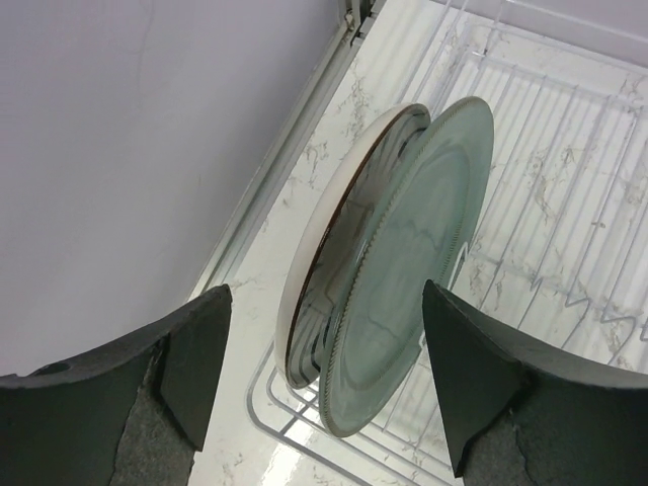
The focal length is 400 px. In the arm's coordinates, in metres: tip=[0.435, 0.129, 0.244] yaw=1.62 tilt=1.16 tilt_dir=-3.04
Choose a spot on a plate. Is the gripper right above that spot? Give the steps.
Plate: pixel (426, 215)
Going straight down, the gripper lands at: (331, 300)
Offset right in the image ≈ 0.051 m
Offset up in the image ≈ 0.064 m
Image right, in the arm's axes = (cos(yaw), sin(yaw)) = (cos(1.62), sin(1.62)) = (-0.049, 0.999)
Image up, in the arm's axes = (-sin(yaw), cos(yaw)) = (-0.999, -0.049)
Move = offset right * image right + offset up * image up = 0.051 * (-0.049, 0.999) + 0.064 * (-0.999, -0.049) = (-0.066, 0.048) m
Goal = tip + move = (0.435, 0.129) + (-0.066, 0.048) = (0.369, 0.177) m
Distance to move = sqrt((-0.066)^2 + 0.048^2) = 0.082 m
Lined up (within 0.02 m)? 0.082 >= 0.02, so no
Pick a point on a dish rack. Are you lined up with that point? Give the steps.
Dish rack: pixel (554, 265)
Going straight down, the gripper lands at: (331, 300)
Offset right in the image ≈ 0.179 m
Offset up in the image ≈ 0.054 m
Image right, in the arm's axes = (cos(yaw), sin(yaw)) = (cos(1.62), sin(1.62)) = (-0.049, 0.999)
Image up, in the arm's axes = (-sin(yaw), cos(yaw)) = (-0.999, -0.049)
Move = offset right * image right + offset up * image up = 0.179 * (-0.049, 0.999) + 0.054 * (-0.999, -0.049) = (-0.063, 0.176) m
Goal = tip + move = (0.435, 0.129) + (-0.063, 0.176) = (0.372, 0.305) m
Distance to move = sqrt((-0.063)^2 + 0.176^2) = 0.187 m
Lined up (within 0.02 m)? 0.187 >= 0.02, so no
